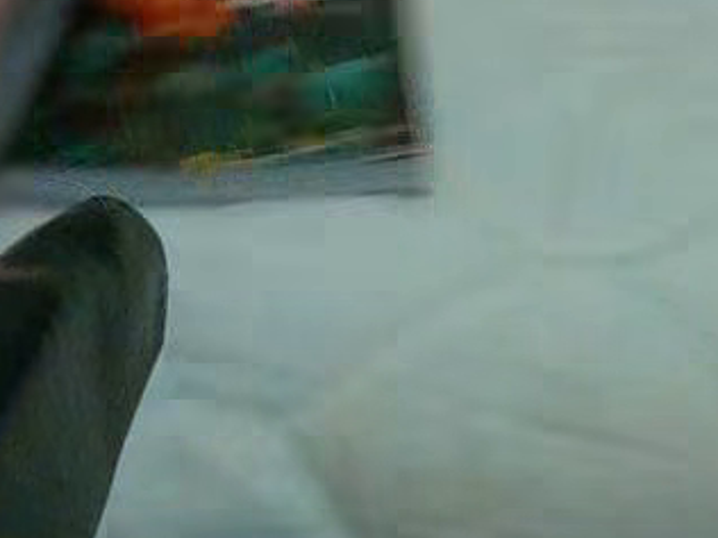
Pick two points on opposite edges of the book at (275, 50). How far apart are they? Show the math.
Actual span ≈ 15.6 cm
Edges: (43, 63), (410, 44)
Span in the image = √((410 − 43)² + (63 − 44)²) = 367 px
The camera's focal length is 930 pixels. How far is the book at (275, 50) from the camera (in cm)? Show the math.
Depth = focal length × actual span / span in the image = 930 × 15.6 / 367 = 39.5 cm
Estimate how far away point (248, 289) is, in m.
0.324
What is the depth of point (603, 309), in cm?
31.2
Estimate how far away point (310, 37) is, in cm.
40.3
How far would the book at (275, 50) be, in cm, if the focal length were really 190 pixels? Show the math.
Depth = focal length × actual span / span in the image = 190 × 15.6 / 367 = 8.1 cm
